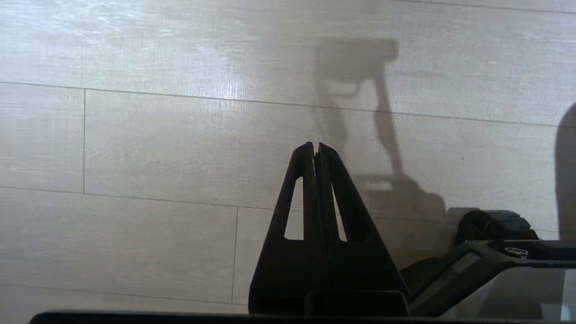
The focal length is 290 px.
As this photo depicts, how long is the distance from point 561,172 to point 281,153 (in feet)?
1.724

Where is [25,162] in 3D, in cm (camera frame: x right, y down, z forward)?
(-50.4, -0.3, 55.4)

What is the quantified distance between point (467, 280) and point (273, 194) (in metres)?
0.329

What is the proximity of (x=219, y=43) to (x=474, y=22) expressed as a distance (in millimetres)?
455

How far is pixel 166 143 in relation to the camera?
54.3cm

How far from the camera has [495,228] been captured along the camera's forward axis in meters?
0.442

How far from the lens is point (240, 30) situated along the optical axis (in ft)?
1.711

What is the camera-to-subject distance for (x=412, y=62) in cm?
52.4

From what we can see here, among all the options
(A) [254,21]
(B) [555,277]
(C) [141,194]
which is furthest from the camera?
(C) [141,194]

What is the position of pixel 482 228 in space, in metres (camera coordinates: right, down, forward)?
(0.315, 0.105, 0.473)

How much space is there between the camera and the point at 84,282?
57.6 cm

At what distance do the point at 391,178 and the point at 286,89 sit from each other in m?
0.253

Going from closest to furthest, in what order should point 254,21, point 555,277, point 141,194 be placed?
point 555,277
point 254,21
point 141,194

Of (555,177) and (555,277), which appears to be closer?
(555,277)

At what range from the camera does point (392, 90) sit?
0.530 metres

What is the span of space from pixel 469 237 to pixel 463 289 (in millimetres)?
199

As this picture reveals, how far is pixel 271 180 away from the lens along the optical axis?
548mm

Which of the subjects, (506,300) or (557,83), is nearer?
(506,300)

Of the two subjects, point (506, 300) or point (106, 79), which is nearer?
point (506, 300)

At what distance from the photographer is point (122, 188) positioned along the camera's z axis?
0.554 m

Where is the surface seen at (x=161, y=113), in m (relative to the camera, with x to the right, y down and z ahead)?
(-0.235, -0.095, 0.538)

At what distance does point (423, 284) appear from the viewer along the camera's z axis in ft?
1.223

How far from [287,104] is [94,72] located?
0.359 metres
